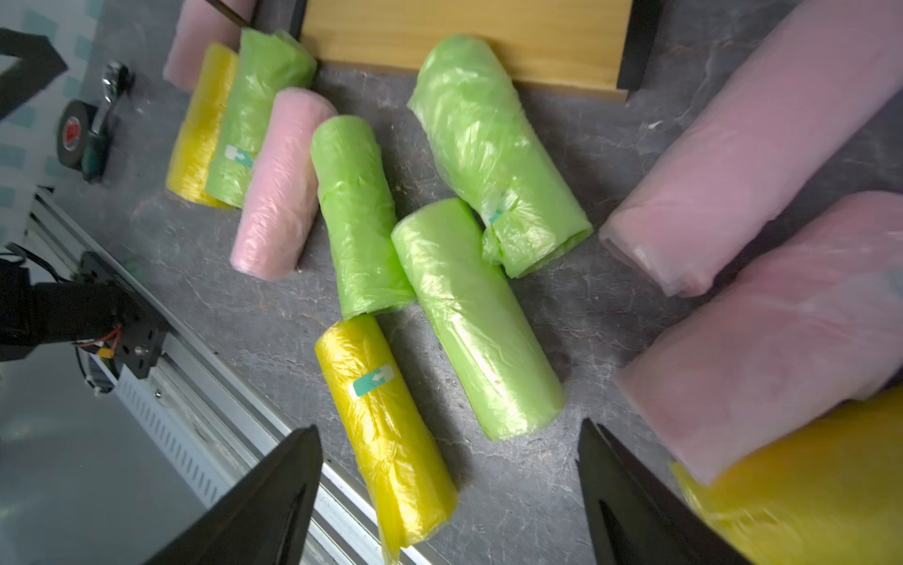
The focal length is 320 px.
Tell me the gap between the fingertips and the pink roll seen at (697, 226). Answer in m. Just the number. 0.142
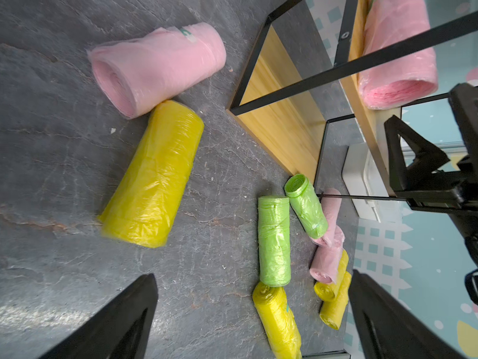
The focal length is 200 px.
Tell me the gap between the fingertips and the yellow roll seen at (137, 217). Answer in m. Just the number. 0.125
